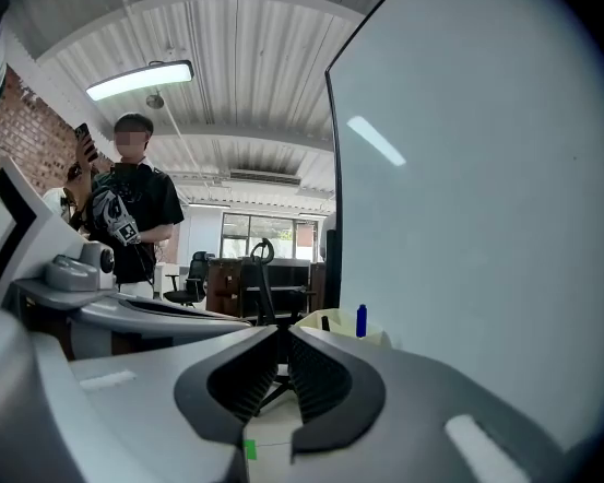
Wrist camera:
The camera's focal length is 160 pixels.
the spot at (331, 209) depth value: 4.61 m.
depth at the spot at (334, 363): 0.06 m.
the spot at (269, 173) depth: 3.00 m.
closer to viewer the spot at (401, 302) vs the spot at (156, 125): The spot at (401, 302).
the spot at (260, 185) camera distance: 3.07 m.
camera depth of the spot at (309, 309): 1.75 m.
